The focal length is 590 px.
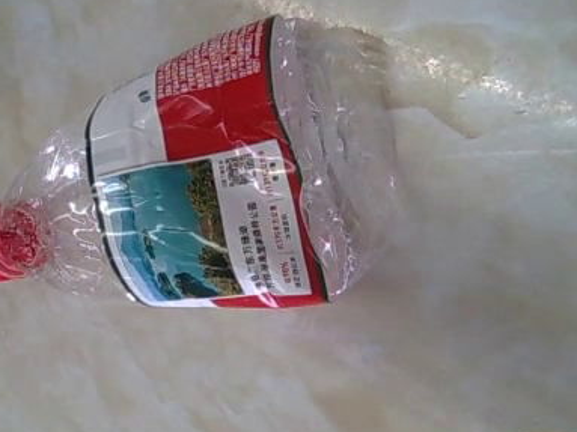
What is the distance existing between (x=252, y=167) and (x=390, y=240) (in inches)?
1.95

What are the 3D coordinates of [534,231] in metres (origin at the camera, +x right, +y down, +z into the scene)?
(0.067, 0.004, 0.171)

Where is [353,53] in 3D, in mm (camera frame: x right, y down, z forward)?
(19, -49, 183)

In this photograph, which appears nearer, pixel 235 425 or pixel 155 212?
pixel 155 212

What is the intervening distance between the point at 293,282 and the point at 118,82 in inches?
4.36

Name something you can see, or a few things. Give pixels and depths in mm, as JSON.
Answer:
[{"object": "red-label bottle", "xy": [217, 182], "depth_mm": 176}]

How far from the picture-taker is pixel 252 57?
170mm

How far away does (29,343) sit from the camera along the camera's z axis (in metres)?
0.279

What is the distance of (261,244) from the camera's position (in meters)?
0.172

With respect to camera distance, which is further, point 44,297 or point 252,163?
point 44,297

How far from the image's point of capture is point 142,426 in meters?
0.254

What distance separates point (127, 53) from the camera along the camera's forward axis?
8.65 inches

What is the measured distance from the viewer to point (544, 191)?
0.168 meters

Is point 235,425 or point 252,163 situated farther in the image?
point 235,425

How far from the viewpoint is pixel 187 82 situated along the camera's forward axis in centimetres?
17.7

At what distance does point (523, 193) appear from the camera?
0.170 m

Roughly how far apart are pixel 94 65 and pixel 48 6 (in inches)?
1.31
